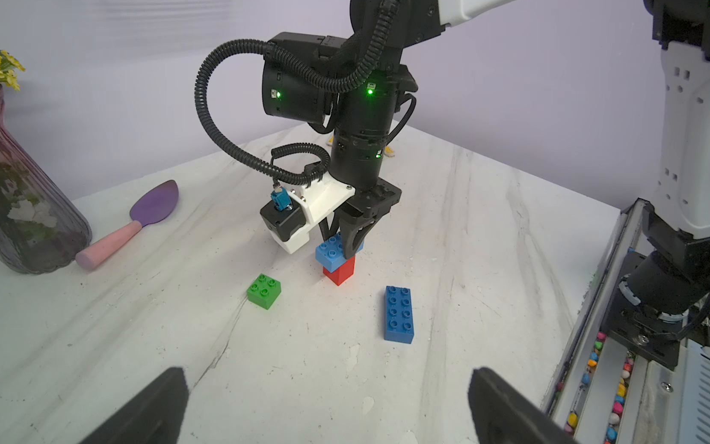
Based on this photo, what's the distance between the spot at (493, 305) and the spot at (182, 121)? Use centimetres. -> 66.2 cm
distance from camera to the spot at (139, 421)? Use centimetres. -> 6.7 cm
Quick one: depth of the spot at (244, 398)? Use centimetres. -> 29.1 cm
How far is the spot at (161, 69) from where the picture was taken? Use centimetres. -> 52.0 cm
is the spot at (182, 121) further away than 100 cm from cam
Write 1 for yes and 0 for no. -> 0
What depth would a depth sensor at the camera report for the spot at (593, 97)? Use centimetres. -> 63.2 cm
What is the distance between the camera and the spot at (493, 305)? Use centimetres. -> 41.6 cm
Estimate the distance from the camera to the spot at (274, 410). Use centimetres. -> 28.6 cm
